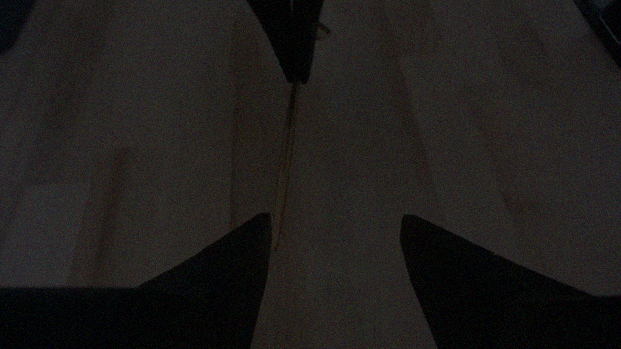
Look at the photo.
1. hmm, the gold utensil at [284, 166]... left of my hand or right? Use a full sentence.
Relative to the gripper, the gold utensil at [284, 166] is on the left.
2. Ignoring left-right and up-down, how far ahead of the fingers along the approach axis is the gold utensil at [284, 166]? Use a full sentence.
Along the tool axis, the gold utensil at [284, 166] sits beyond the tool tip by 11.2 centimetres.
